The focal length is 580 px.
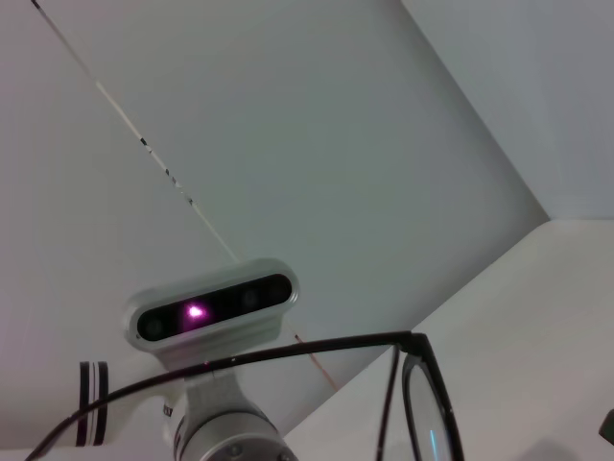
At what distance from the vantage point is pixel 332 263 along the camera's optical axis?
0.75 metres

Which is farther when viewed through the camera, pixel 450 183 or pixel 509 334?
pixel 450 183

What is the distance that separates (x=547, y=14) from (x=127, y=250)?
0.51 metres

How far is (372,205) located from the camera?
2.497 ft

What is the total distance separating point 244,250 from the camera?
28.42 inches

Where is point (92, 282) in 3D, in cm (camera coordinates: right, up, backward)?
(-25.4, -5.8, -67.3)

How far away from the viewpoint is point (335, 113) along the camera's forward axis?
0.73 m

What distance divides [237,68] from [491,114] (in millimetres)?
328

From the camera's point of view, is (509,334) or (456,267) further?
(456,267)

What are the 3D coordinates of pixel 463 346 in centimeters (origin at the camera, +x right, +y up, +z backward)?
(16.6, -12.6, -64.4)

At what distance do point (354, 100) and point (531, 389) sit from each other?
402mm

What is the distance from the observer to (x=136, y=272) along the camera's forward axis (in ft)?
2.26

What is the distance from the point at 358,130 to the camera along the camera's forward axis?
2.439 ft

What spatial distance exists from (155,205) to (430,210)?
0.36 meters

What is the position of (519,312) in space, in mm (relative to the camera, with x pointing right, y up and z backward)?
(224, -88, -636)

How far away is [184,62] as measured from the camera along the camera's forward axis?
67.5 centimetres

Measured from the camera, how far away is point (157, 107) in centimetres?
66.7

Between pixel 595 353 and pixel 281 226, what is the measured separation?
37.9cm

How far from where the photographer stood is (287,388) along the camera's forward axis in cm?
71.9

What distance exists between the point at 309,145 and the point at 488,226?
11.07 inches
